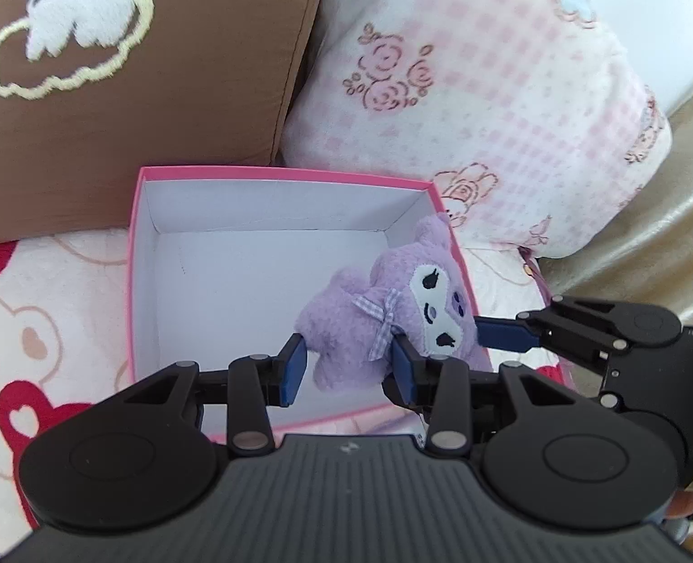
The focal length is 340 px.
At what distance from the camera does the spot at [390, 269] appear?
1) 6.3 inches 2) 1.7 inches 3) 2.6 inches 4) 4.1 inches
1
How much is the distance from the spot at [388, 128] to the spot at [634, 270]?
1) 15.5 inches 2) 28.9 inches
2
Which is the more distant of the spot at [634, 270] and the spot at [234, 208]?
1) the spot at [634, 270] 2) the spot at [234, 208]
1
